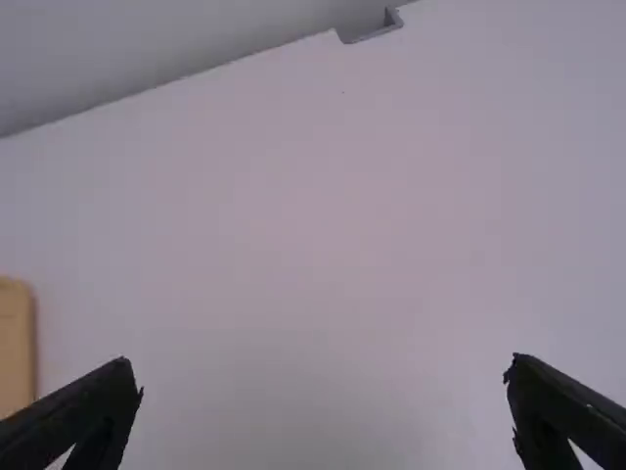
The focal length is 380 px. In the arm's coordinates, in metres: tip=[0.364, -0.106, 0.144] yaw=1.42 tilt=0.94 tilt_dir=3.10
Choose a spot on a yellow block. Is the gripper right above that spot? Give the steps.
Yellow block: at (16, 304)
Going straight down, the gripper lands at: (362, 413)
Error right in the picture ≈ -0.277 m
Error up in the picture ≈ 0.083 m
Picture right, in the arm's axes = (cos(yaw), sin(yaw)) = (cos(1.42), sin(1.42)) = (0.150, 0.989)
Picture up, in the arm's axes = (-sin(yaw), cos(yaw)) = (-0.989, 0.150)
Move = error right × picture right + error up × picture up = -0.277 × (0.150, 0.989) + 0.083 × (-0.989, 0.150) = (-0.124, -0.262) m
Goal = tip + move = (0.364, -0.106) + (-0.124, -0.262) = (0.240, -0.368) m
Distance to move = √((-0.124)² + (-0.262)²) = 0.290 m
Lined up (within 0.02 m)? 0.290 ≥ 0.02, so no
